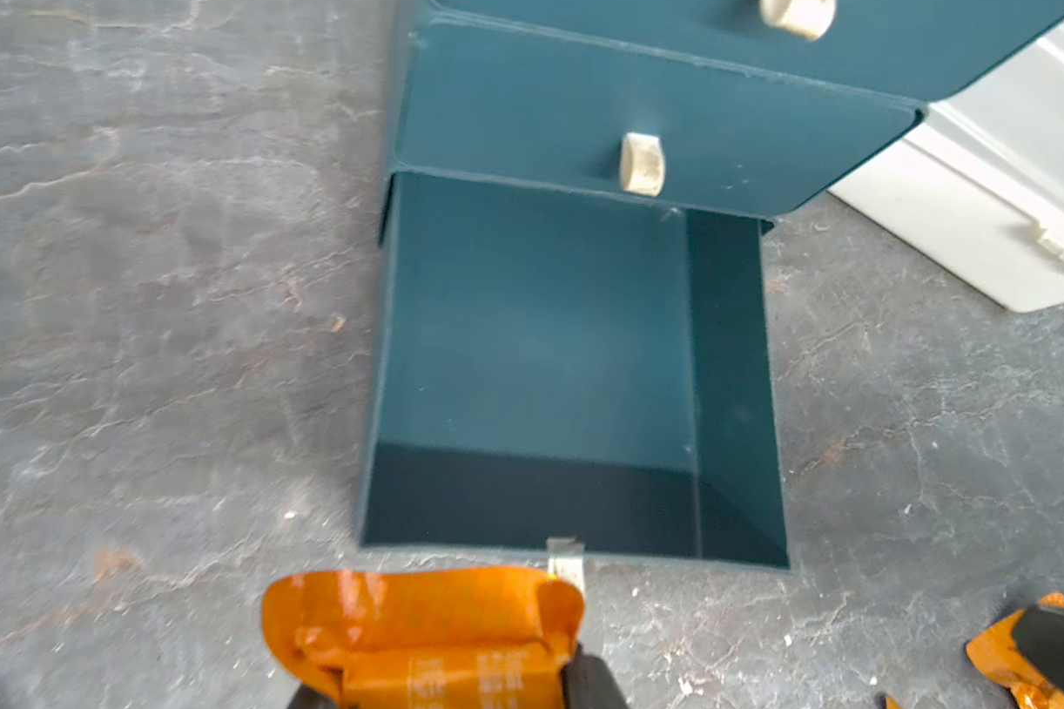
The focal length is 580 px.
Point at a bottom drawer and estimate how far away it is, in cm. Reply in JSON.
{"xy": [573, 389], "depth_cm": 31.4}
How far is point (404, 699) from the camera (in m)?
0.082
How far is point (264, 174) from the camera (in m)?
0.312
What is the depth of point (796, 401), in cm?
34.5
